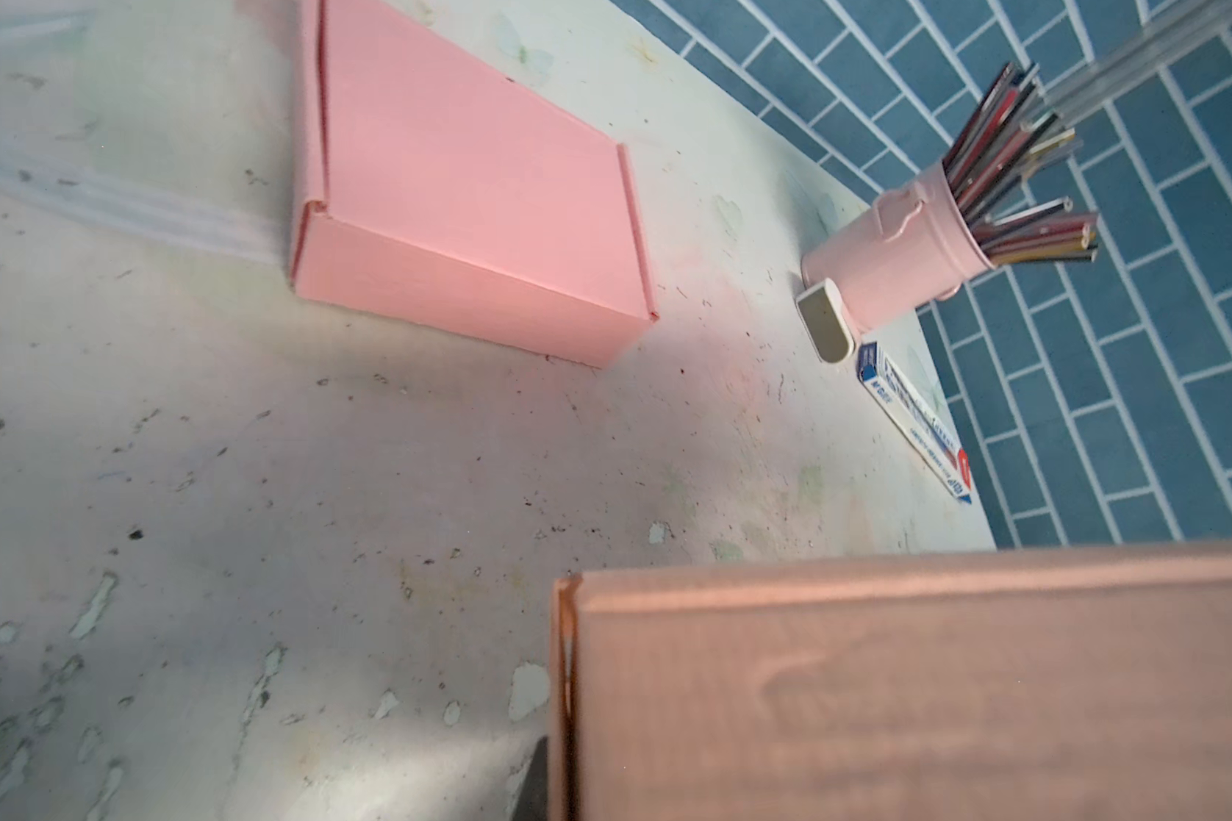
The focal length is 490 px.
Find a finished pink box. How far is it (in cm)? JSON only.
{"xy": [465, 217], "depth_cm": 18.7}
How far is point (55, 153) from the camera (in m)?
0.156
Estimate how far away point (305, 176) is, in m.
0.158
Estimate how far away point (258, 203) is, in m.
0.187
